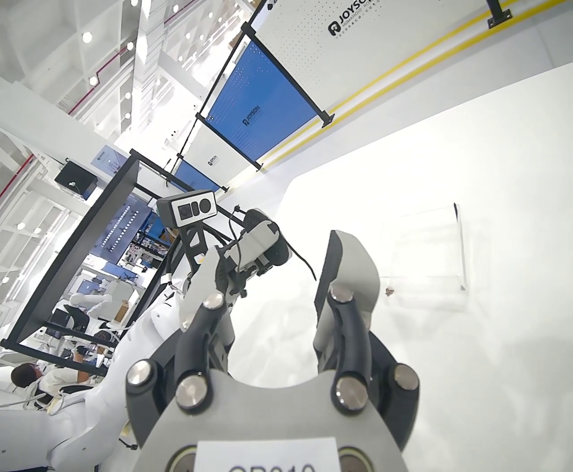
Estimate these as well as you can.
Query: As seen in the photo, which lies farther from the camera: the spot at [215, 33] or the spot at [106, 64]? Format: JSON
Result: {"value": "spot at [215, 33]"}
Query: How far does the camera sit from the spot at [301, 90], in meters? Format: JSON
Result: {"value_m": 2.32}
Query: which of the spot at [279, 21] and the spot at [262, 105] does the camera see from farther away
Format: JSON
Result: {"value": "spot at [262, 105]"}
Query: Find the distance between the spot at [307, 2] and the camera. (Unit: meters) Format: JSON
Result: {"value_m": 1.59}
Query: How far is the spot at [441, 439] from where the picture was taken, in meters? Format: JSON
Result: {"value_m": 0.18}
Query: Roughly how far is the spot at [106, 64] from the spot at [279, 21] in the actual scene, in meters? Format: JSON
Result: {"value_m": 3.95}
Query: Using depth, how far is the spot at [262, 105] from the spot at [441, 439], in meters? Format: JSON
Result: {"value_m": 3.14}
